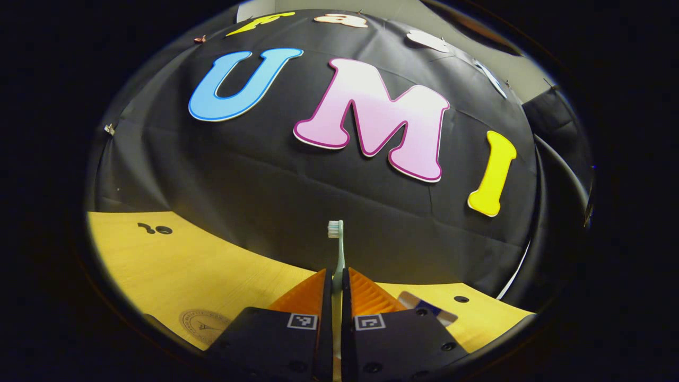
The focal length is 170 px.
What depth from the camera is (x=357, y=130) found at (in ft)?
1.091

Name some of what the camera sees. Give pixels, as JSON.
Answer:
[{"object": "toothbrush", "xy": [341, 229]}]

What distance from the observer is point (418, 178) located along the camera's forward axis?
13.76 inches

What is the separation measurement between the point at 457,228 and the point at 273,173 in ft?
1.607

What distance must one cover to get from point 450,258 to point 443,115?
1.509 ft

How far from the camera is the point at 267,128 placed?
0.328 metres

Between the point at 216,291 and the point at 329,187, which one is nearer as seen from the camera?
the point at 216,291

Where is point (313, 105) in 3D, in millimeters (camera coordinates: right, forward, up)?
(-57, 324, 223)

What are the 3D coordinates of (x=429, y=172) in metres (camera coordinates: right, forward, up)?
(0.210, 0.348, 0.059)

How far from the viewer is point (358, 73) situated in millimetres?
321

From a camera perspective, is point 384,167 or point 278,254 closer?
point 384,167

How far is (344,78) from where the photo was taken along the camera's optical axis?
31.9 cm

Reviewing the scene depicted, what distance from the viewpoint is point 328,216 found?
1.206 feet

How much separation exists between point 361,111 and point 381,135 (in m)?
0.076

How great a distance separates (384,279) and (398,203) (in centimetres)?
25.0

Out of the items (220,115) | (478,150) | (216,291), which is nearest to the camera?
(216,291)

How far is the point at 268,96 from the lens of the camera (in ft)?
1.028

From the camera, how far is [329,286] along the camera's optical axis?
0.105 m
